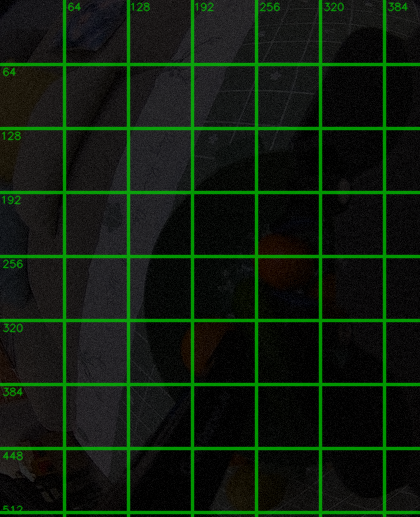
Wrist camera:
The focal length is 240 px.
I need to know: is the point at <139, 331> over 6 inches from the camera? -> yes
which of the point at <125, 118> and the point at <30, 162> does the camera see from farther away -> point at <30, 162>
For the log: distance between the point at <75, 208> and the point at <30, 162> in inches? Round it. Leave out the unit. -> 8
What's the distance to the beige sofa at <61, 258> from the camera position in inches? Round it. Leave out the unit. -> 18
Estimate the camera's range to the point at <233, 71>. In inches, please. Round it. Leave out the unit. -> 9
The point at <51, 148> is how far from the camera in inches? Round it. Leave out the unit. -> 15
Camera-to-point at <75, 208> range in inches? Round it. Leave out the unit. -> 16
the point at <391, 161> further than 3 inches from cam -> no
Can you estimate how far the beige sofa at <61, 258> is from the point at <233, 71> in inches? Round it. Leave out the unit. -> 19
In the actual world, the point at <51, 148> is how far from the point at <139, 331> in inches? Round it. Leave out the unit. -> 17
